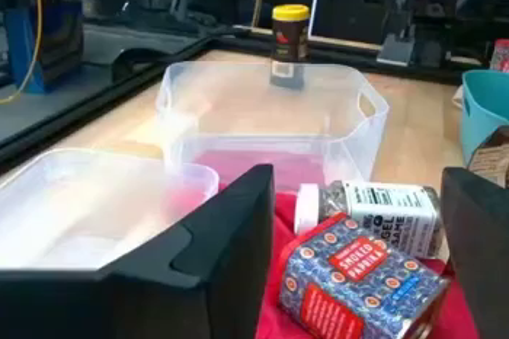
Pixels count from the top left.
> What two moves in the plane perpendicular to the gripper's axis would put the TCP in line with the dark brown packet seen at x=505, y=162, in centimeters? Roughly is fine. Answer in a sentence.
It's 12cm to the right and 9cm down in the gripper's frame.
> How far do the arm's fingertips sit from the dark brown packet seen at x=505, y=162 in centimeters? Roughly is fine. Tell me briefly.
roughly 24cm
